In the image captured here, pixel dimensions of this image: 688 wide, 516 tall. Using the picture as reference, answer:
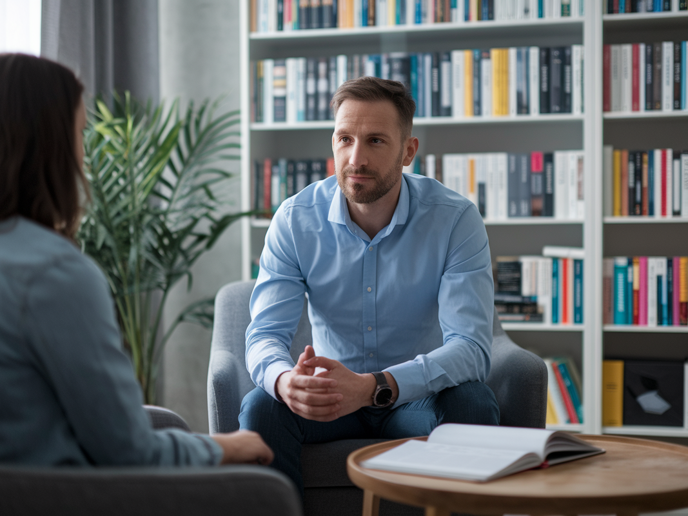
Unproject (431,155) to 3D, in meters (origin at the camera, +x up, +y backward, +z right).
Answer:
(0.40, -2.72, 0.34)

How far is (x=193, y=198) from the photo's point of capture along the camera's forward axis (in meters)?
2.37

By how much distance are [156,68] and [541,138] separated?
158 centimetres

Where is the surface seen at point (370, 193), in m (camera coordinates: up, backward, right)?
(0.15, -1.63, 0.06)

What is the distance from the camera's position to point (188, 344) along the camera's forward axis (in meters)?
3.02

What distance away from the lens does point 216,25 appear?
9.77ft

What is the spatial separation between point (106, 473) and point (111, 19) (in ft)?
7.59

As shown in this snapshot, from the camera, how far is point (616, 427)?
244 cm

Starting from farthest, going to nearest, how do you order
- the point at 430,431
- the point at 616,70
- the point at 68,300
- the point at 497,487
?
1. the point at 616,70
2. the point at 430,431
3. the point at 497,487
4. the point at 68,300

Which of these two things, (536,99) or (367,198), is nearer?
(367,198)

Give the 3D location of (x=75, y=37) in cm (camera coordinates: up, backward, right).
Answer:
(78, -244, -95)

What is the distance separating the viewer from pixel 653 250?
2.68 metres

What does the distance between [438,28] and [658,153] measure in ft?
2.92

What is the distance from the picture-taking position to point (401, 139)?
66.8 inches

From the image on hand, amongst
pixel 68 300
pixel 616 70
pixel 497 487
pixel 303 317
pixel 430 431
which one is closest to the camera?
pixel 68 300

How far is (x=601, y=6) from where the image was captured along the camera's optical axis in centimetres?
239

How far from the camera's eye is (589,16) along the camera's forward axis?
94.3 inches

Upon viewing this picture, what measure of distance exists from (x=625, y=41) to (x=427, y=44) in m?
0.75

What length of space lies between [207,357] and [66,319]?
2.34 meters

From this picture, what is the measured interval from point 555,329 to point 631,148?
0.77 metres

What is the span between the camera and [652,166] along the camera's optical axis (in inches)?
95.7

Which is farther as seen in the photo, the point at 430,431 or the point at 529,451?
the point at 430,431

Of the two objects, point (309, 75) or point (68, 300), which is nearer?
point (68, 300)
